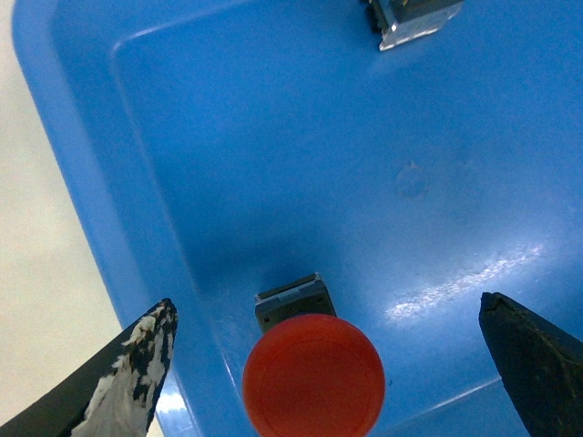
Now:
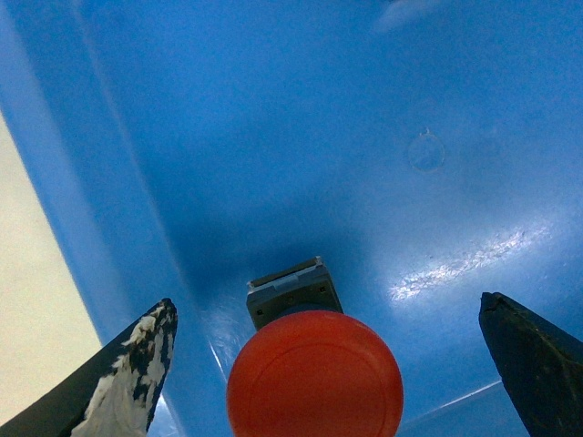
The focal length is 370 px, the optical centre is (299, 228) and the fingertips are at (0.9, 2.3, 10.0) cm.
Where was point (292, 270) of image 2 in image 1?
[294, 285]
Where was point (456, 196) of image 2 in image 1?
[439, 219]
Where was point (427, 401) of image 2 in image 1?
[416, 405]
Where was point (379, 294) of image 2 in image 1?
[371, 307]
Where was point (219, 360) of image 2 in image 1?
[228, 366]
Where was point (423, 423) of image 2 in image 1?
[412, 425]
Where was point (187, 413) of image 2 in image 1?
[201, 411]
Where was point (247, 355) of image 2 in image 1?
[258, 351]
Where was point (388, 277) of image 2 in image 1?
[379, 291]
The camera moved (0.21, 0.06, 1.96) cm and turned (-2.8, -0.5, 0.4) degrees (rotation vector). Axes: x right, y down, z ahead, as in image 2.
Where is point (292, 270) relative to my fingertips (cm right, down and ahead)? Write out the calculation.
In image 1: (294, 285)
Lens distortion: small
Without the rotation = (294, 285) rotated by (2.8, 0.5, -0.4) degrees = (298, 267)
Disparity in x = 298 - 292 = 6 px, too small to triangulate
Depth ≈ 13.8 cm
Right of the camera = (x - centre x) * depth / focal length = (292 - 299) * 13.8 / 370 = -0.3 cm
Down from the camera = (y - centre y) * depth / focal length = (270 - 228) * 13.8 / 370 = 1.6 cm
From the fingertips = (right, down, depth) - fingertips = (-0.3, 1.6, 13.8) - (0.9, 2.3, 10.0) = (-1.2, -0.7, 3.8) cm
Between the fingers? no
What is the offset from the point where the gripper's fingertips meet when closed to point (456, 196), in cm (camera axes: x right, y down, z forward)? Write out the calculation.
In image 1: (439, 219)
Lens distortion: small
Without the rotation = (439, 219) rotated by (2.8, 0.5, -0.4) degrees = (443, 200)
Disparity in x = 443 - 456 = -13 px
Pixels from centre = 443 - 299 = 144 px
Depth = (focal length * move right - pixels from centre * move ahead) / disparity = (370 * 0.21 - 144 * 1.96) / (-13) = (77.7 - 282.24) / (-13) = -204.54 / (-13) = 15.7 cm
Right of the camera = (x - centre x) * depth / focal length = (456 - 299) * 15.7 / 370 = 6.7 cm
Down from the camera = (y - centre y) * depth / focal length = (196 - 228) * 15.7 / 370 = -1.4 cm
From the fingertips = (right, down, depth) - fingertips = (6.7, -1.4, 15.7) - (0.9, 2.3, 10.0) = (5.8, -3.7, 5.7) cm
Between the fingers? no
